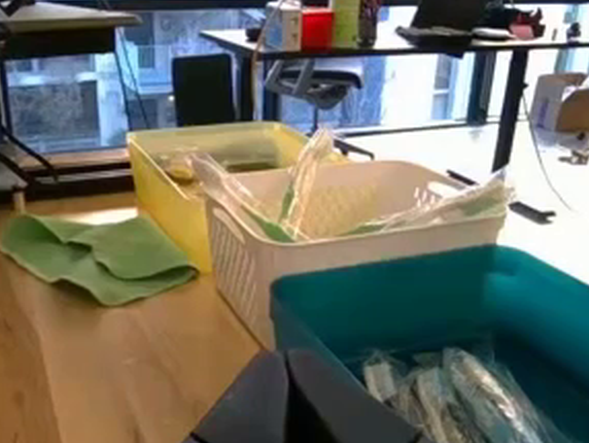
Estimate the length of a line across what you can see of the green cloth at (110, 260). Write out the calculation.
Real size ~ 15.3 cm
Edges: (15, 259), (188, 262)
Apparent size = sqrt((188 - 15)**2 + (262 - 259)**2) = 173 px
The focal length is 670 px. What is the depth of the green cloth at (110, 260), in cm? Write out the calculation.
Depth = focal length * real size / apparent size = 670 * 15.3 / 173 = 59.3 cm
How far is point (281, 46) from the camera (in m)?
2.416
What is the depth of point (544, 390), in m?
0.407
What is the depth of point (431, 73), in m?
4.269
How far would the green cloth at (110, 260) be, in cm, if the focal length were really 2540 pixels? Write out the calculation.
Depth = focal length * real size / apparent size = 2540 * 15.3 / 173 = 224.6 cm
